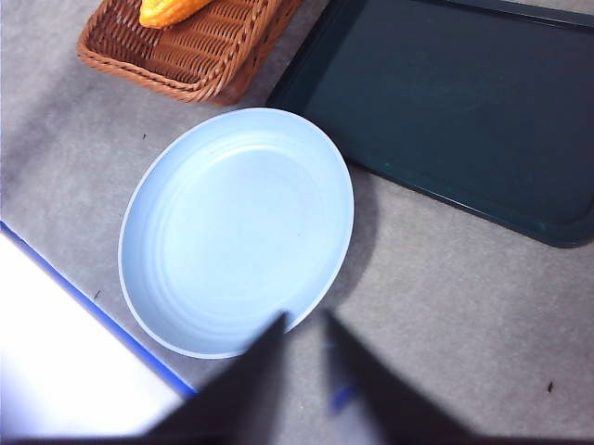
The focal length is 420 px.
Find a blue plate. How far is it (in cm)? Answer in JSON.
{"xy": [238, 224], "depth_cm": 34.1}
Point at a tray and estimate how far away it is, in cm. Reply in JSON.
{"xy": [460, 101], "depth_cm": 30.3}
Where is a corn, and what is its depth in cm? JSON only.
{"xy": [160, 14], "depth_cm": 40.3}
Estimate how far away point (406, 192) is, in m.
0.30
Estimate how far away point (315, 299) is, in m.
0.27
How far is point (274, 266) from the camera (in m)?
0.32
